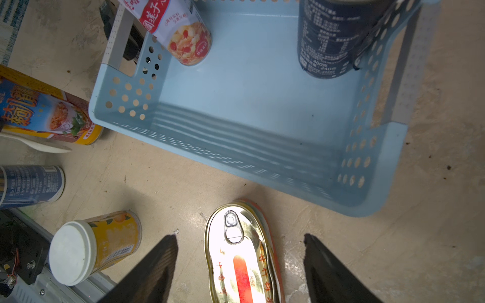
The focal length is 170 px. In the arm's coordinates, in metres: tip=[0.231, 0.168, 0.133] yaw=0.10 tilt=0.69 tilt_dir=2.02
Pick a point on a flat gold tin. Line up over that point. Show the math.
Flat gold tin: pixel (243, 262)
Where the gripper would land: (265, 214)
Error right in the picture ~ -0.019 m
Error up in the picture ~ -0.040 m
Picture right, in the arm's axes = (cos(yaw), sin(yaw)) = (cos(0.10), sin(0.10)) = (0.995, 0.100)
Picture up, in the arm's axes = (-sin(yaw), cos(yaw)) = (-0.100, 0.995)
Move = error right * picture right + error up * picture up = -0.019 * (0.995, 0.100) + (-0.040) * (-0.100, 0.995) = (-0.015, -0.042) m
Goal = tip + move = (0.231, 0.168) + (-0.015, -0.042) = (0.216, 0.126) m
Length of the move = sqrt((-0.015)**2 + (-0.042)**2) = 0.045 m
Lined up before the move (within 0.02 m)? 0.045 >= 0.02, so no
